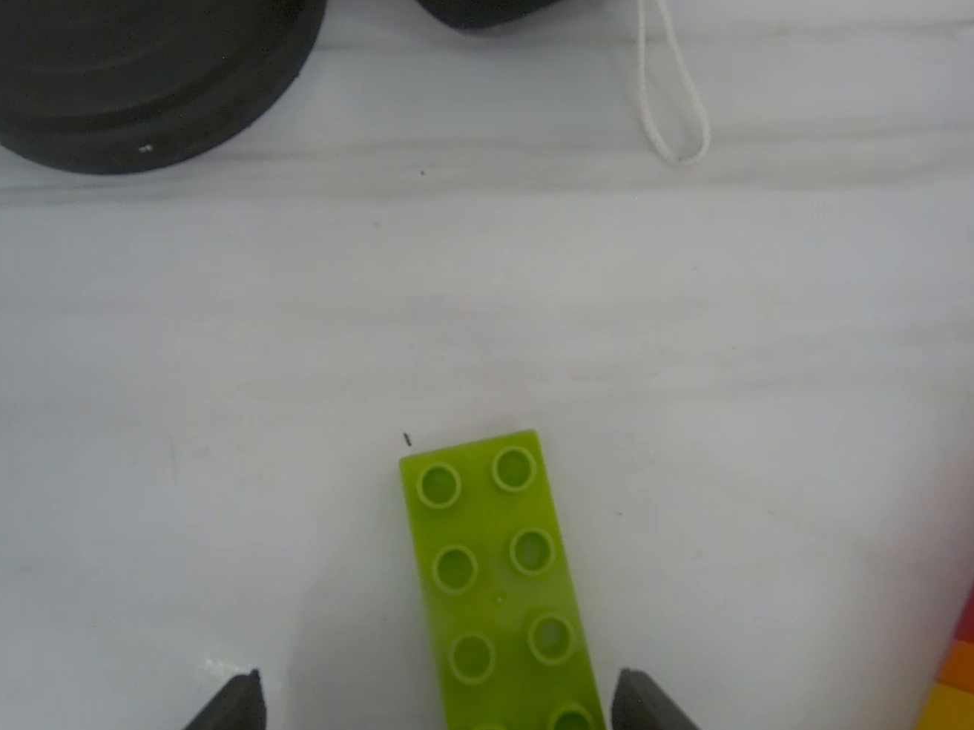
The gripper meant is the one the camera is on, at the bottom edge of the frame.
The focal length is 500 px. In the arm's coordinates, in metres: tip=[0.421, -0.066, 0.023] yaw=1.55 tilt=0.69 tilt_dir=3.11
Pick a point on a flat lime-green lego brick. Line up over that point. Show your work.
Flat lime-green lego brick: pixel (501, 611)
Going straight down, the gripper lands at: (441, 697)
Gap right in the image ≈ 0.013 m
Gap up in the image ≈ 0.015 m
Image right, in the arm's axes = (cos(yaw), sin(yaw)) = (cos(1.55), sin(1.55)) = (0.021, 1.000)
Image up, in the arm's axes = (-sin(yaw), cos(yaw)) = (-1.000, 0.021)
Move = gap right × image right + gap up × image up = 0.013 × (0.021, 1.000) + 0.015 × (-1.000, 0.021) = (-0.015, 0.013) m
Goal = tip + move = (0.421, -0.066) + (-0.015, 0.013) = (0.406, -0.053) m
Distance to move = √((-0.015)² + 0.013²) = 0.01985 m
Lined up before moving (within 0.02 m)? 0.01985 < 0.02, so yes
